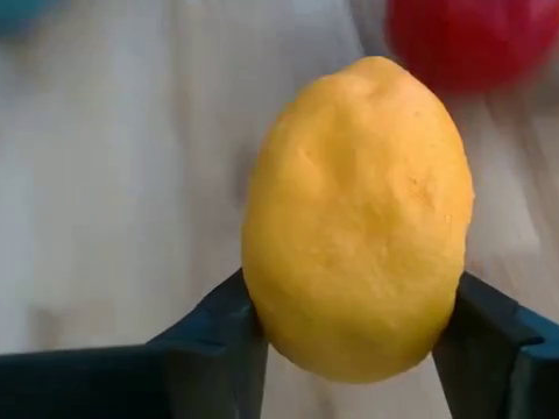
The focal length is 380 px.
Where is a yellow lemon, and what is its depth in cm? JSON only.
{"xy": [356, 221], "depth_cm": 7.2}
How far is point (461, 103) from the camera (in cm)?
16.2
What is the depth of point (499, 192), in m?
0.149
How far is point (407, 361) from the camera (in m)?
0.078
